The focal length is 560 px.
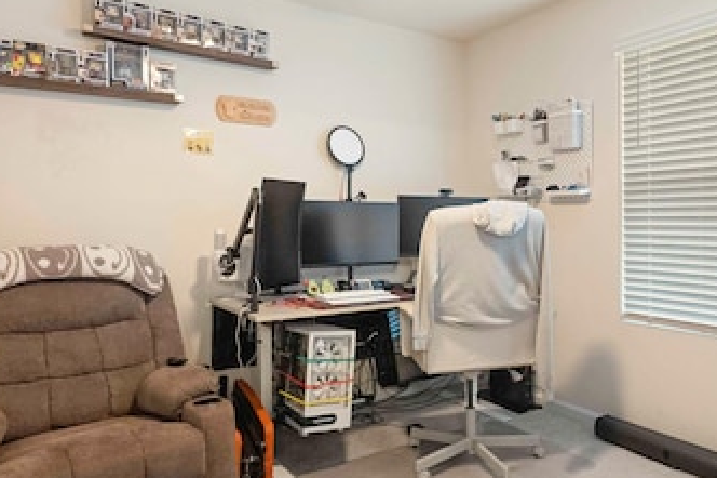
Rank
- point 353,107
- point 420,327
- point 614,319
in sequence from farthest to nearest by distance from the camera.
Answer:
point 353,107, point 614,319, point 420,327

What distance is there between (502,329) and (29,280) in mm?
1994

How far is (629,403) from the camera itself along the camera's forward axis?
2.95 meters

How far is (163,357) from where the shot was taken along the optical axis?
8.78 ft

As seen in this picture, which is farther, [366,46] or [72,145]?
[366,46]

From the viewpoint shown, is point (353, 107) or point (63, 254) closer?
point (63, 254)

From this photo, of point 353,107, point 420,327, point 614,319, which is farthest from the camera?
point 353,107

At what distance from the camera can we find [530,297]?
2.54m

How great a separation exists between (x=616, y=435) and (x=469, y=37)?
299 centimetres

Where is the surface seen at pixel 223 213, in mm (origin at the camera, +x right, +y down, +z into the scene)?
(-752, -157, 3496)

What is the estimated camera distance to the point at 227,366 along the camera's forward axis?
3.33 meters

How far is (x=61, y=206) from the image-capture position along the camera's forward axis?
10.3 feet

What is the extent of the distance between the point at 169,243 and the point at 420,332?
1.65m

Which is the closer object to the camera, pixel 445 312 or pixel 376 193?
pixel 445 312

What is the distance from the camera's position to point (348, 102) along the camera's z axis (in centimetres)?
385

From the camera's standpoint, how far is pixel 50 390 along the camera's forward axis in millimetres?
2446

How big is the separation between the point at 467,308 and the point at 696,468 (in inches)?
52.5

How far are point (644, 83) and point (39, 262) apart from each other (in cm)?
304

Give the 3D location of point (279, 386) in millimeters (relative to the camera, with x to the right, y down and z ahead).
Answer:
(-394, 804, 3211)

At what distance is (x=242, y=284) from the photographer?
3.54m

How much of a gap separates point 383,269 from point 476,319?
155 centimetres

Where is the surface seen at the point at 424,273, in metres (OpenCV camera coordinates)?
(0.30, 0.15, 2.40)

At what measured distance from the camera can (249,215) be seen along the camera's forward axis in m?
3.13
